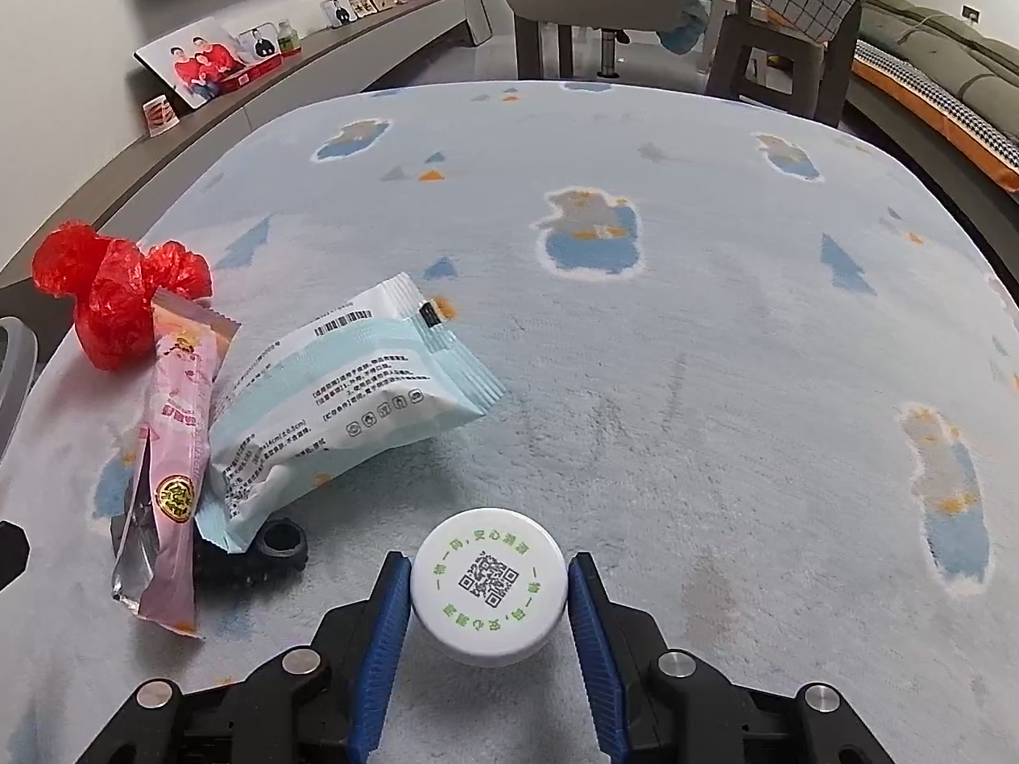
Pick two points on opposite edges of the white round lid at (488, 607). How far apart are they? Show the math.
True size ≈ 3.9 cm
Endpoints: (488, 508), (488, 666)
Size in the image = 666 − 508 = 158 px
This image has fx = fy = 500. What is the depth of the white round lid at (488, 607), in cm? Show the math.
Distance = focal length × true size ÷ size in the image = 500 × 3.9 ÷ 158 = 12.3 cm
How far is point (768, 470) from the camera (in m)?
0.15
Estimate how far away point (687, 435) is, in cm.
16.5
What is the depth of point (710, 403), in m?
0.17
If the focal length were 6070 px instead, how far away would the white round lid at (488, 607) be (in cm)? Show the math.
Distance = focal length × true size ÷ size in the image = 6070 × 3.9 ÷ 158 = 149.8 cm
